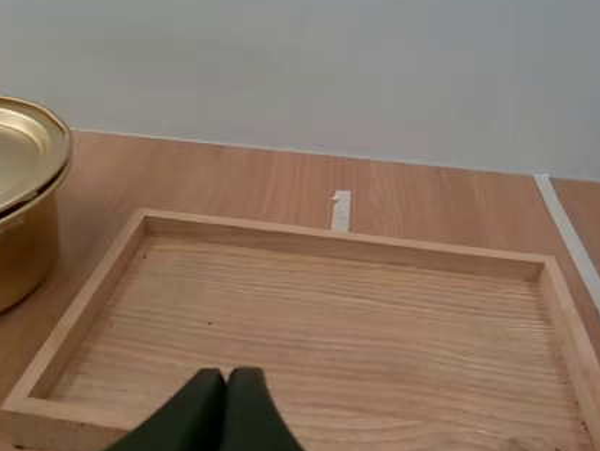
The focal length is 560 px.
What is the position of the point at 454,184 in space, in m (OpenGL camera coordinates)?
(0.124, 0.033, -0.453)

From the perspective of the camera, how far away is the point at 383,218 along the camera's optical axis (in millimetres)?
406

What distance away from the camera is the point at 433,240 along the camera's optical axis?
38.6 cm

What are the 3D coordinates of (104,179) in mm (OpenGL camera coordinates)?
(-150, 35, -430)

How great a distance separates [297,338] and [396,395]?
0.191ft

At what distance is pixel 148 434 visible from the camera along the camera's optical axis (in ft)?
0.269

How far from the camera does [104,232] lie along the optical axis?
1.225 feet

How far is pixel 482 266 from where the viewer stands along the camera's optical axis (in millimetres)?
338

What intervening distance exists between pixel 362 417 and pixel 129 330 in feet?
0.413

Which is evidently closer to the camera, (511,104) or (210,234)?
(210,234)

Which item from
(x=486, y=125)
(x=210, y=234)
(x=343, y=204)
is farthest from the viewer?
(x=486, y=125)

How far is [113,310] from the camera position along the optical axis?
0.299m

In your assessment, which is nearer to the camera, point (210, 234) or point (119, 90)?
point (210, 234)

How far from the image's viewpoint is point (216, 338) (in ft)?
0.937

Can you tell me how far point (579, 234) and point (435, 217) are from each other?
0.102m

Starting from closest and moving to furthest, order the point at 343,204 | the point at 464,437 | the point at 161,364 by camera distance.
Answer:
the point at 464,437
the point at 161,364
the point at 343,204

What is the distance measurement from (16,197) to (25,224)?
22mm

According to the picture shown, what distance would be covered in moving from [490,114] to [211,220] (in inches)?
9.68

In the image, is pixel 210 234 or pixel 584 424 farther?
pixel 210 234

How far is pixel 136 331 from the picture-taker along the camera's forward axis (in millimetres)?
287

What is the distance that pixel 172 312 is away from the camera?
30.0 cm

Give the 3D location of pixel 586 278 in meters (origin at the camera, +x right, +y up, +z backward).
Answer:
(0.184, -0.034, -0.359)

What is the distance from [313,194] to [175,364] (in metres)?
0.196
